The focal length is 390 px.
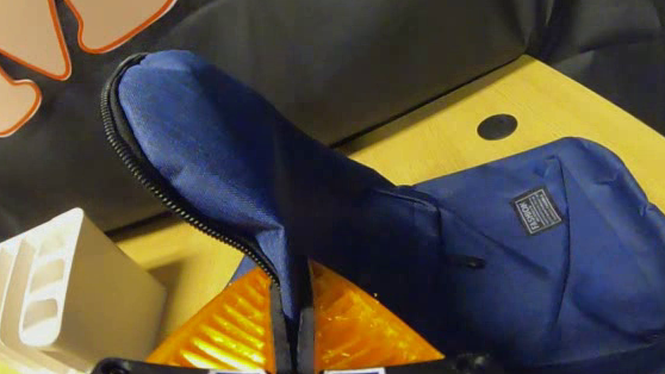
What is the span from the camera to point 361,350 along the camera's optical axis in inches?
3.84

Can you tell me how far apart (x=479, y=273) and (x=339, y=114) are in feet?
1.049

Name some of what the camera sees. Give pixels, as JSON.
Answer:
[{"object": "dark-blue fabric schoolbag", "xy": [557, 261]}]

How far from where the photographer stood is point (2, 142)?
0.423 meters

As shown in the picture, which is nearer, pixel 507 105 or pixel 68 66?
pixel 68 66

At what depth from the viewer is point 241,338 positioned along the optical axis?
0.099 metres

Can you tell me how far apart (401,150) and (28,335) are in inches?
22.28

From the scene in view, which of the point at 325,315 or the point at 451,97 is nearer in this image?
the point at 325,315

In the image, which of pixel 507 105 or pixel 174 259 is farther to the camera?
pixel 174 259

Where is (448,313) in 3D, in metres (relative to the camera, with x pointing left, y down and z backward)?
(-0.082, 0.105, -0.249)

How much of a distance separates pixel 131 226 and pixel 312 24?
56.4 cm

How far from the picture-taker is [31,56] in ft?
1.170

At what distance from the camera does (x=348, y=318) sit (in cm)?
11.3

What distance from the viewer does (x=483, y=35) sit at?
462 mm

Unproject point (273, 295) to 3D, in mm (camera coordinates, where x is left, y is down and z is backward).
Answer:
(18, 42, -121)

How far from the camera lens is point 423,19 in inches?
16.80

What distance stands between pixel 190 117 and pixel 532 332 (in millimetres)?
251

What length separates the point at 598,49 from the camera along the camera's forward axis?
48.3 centimetres
